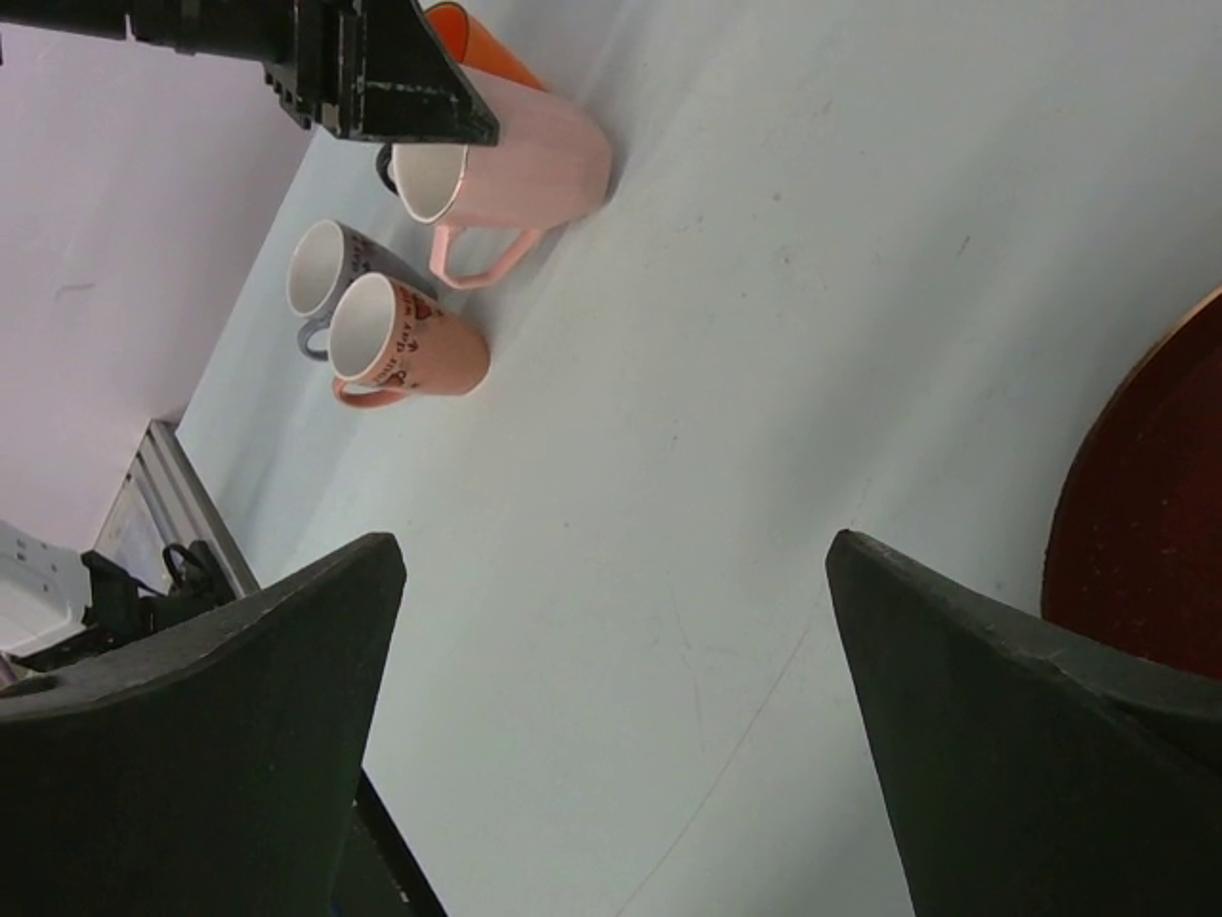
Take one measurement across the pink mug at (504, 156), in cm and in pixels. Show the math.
True span: about 11.0 cm
Edges: (417, 221), (574, 105)
Span in pixels = sqrt((574 - 417)^2 + (221 - 105)^2) = 195 px
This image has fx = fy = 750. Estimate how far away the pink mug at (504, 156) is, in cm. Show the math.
Depth = focal length * true span / span in pixels = 750 * 11.0 / 195 = 42.3 cm
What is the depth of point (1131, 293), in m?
0.292
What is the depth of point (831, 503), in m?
0.350
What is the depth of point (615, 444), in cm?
43.3
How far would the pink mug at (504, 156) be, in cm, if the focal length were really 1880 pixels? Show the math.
Depth = focal length * true span / span in pixels = 1880 * 11.0 / 195 = 106.1 cm
